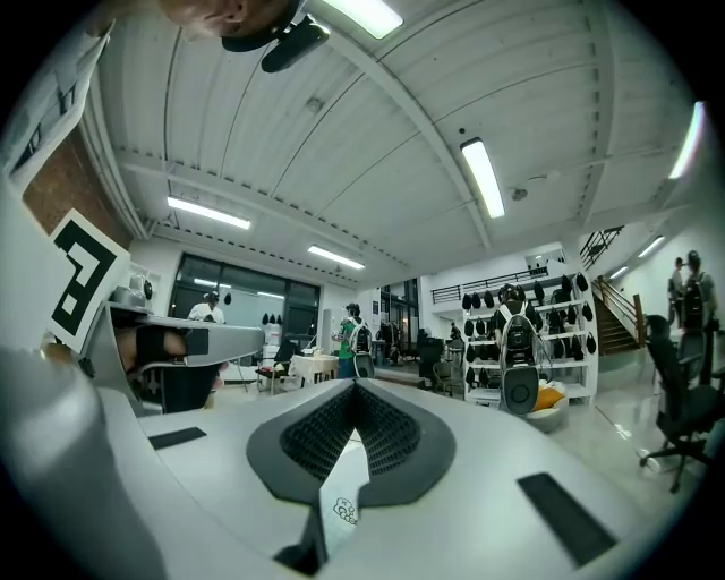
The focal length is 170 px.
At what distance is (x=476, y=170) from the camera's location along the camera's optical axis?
117.6 centimetres

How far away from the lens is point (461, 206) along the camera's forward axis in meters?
1.929

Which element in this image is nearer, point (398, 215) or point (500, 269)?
point (398, 215)

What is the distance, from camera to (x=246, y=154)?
1.339 meters

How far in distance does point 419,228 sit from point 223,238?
12.350ft

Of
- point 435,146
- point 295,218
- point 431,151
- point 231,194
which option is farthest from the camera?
point 295,218

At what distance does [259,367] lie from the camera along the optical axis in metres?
2.675

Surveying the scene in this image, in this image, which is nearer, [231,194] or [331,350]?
[231,194]

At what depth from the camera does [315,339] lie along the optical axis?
4.426 meters

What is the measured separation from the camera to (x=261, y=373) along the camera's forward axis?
8.294 ft

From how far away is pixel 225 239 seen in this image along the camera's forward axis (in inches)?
114.56

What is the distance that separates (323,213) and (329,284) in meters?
2.536

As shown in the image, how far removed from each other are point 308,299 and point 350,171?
3.499 m

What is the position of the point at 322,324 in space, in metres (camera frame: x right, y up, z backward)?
(-0.964, -0.797, -4.420)

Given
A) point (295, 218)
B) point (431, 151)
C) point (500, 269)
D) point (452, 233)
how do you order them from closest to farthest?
point (431, 151) → point (295, 218) → point (452, 233) → point (500, 269)

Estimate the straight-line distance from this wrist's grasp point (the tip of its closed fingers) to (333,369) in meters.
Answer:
2.931

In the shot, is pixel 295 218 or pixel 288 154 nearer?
pixel 288 154

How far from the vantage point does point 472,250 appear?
3066 millimetres

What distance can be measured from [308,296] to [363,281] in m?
1.643

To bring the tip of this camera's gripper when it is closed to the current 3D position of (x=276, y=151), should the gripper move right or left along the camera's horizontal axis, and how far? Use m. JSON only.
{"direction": "left", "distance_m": 0.850}

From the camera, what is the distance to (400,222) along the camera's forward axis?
252.2 centimetres

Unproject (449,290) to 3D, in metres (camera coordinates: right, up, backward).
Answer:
(3.152, 0.136, -5.544)

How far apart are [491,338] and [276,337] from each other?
3.945 metres

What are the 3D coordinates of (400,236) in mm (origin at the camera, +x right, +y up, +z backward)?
(734, 1028, -2873)

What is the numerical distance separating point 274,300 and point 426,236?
3667mm

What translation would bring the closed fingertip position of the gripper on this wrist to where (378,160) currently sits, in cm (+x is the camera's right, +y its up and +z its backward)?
(22.1, 147.8, -142.5)

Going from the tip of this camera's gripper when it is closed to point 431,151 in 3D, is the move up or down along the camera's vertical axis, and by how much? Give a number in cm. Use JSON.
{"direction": "up", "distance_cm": 150.6}
